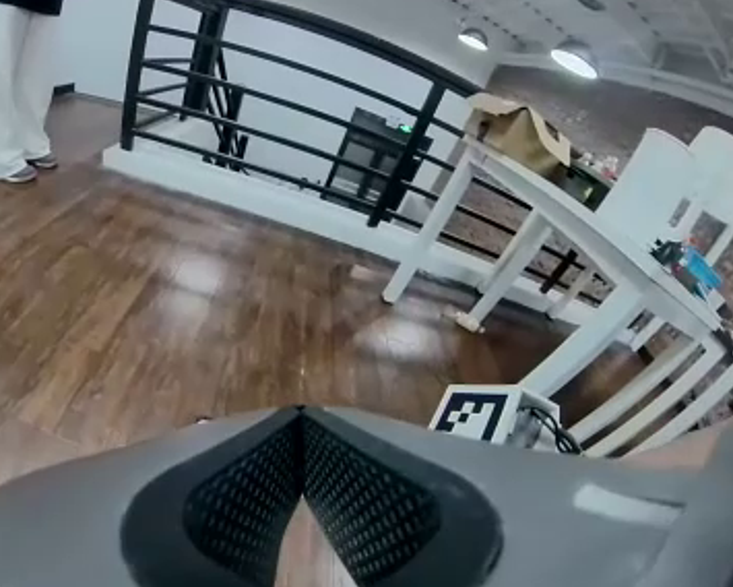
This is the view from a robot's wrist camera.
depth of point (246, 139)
The camera is 16.4 feet from point (246, 139).
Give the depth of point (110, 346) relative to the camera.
2.2 feet or so.
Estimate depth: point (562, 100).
Looks like 13.5 feet.
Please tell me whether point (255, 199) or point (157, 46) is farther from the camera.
Point (157, 46).
